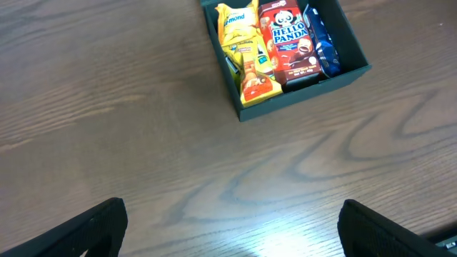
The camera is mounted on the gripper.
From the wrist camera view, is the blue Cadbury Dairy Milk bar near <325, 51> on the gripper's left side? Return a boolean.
False

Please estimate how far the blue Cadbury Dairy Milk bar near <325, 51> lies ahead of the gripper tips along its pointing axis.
I'd say 329 mm.

